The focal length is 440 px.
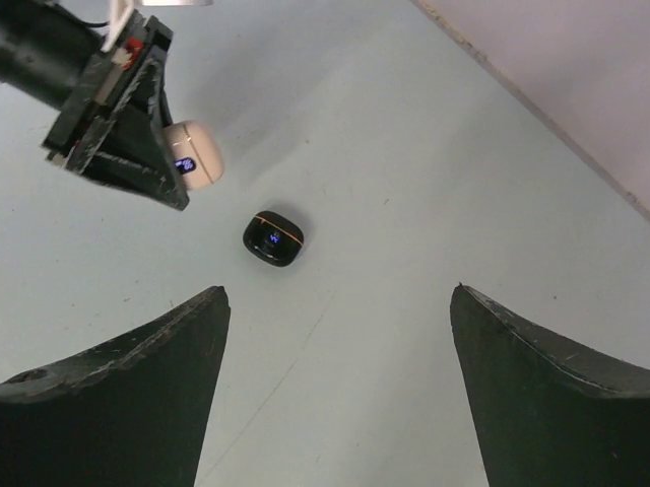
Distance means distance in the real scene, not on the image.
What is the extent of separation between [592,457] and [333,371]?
35.1 centimetres

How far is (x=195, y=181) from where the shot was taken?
34.3 centimetres

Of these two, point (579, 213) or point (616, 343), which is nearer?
point (616, 343)

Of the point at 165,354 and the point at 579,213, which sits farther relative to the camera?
the point at 579,213

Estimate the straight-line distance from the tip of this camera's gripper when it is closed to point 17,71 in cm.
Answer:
23.7

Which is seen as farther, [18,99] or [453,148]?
[453,148]

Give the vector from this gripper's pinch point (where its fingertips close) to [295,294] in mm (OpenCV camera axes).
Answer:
(-33, 31, 268)

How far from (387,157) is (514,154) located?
0.542 ft

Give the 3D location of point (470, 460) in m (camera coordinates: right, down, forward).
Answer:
(0.138, 0.205, 0.405)

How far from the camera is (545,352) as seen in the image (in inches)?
3.40

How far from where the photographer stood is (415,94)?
515mm

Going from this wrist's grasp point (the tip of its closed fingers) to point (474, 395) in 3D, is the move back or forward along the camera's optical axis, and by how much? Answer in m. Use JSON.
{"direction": "back", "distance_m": 0.026}

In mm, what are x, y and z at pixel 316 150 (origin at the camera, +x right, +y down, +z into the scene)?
(-9, -99, 465)

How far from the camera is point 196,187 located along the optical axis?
34.8 cm

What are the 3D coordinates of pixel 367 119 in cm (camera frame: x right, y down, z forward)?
(4.8, -14.0, 49.0)

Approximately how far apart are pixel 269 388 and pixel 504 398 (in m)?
0.316

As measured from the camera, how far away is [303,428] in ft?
1.262

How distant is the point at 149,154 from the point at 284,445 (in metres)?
0.262

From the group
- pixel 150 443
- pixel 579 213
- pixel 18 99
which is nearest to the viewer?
pixel 150 443

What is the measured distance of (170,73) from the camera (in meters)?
0.455

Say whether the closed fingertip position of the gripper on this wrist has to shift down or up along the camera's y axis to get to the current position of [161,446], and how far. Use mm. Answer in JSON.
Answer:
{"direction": "down", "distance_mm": 26}

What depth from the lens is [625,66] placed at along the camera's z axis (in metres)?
0.456

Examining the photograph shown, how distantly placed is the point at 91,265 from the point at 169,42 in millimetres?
204

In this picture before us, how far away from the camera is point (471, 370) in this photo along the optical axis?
4.95 inches

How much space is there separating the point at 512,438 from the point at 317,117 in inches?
16.76

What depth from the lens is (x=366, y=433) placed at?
394mm

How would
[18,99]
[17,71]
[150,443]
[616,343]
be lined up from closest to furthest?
1. [150,443]
2. [17,71]
3. [18,99]
4. [616,343]
